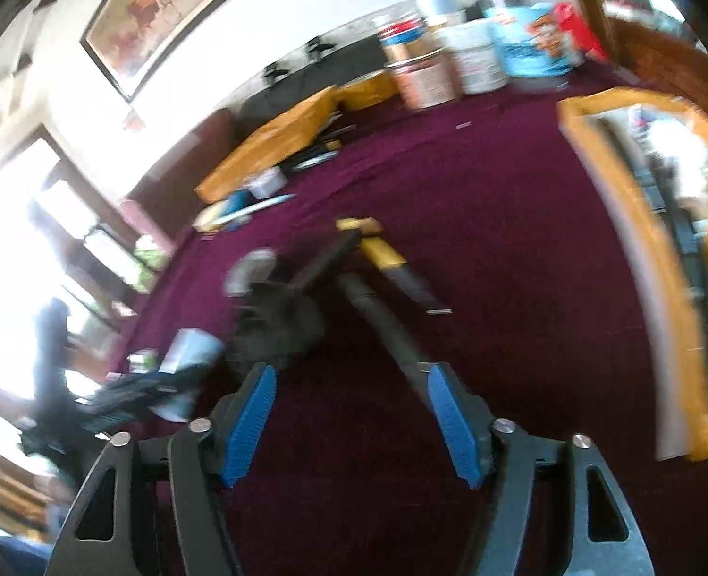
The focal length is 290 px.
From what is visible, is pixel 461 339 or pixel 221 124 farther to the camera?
pixel 221 124

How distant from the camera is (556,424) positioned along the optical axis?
0.316ft

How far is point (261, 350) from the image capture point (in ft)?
0.556

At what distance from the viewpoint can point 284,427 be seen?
0.161 m

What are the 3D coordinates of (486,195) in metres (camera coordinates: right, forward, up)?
(0.102, 0.199, 0.071)

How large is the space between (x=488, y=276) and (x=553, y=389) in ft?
0.254

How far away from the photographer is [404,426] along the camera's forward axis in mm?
132

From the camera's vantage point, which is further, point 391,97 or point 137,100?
point 137,100

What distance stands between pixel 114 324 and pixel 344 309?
145.2 centimetres

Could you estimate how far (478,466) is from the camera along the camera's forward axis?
0.201 ft

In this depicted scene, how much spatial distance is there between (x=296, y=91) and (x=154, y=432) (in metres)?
1.574

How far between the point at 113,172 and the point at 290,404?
3254 millimetres

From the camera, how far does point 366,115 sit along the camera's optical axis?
433 mm

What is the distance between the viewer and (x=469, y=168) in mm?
227

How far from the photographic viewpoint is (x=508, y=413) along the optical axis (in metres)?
0.111

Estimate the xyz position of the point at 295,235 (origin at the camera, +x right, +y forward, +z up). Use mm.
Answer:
(-60, 288, 53)

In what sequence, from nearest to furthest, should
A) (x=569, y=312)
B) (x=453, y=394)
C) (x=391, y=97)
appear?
(x=453, y=394) < (x=569, y=312) < (x=391, y=97)

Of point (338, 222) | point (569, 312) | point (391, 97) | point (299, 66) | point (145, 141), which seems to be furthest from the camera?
point (145, 141)

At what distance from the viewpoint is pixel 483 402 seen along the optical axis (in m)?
0.083

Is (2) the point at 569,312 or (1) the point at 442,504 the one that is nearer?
(1) the point at 442,504

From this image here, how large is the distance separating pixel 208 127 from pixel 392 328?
5.895ft

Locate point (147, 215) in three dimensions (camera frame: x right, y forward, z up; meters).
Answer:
(-0.960, 1.071, 0.343)

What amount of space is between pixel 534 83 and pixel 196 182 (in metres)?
1.514
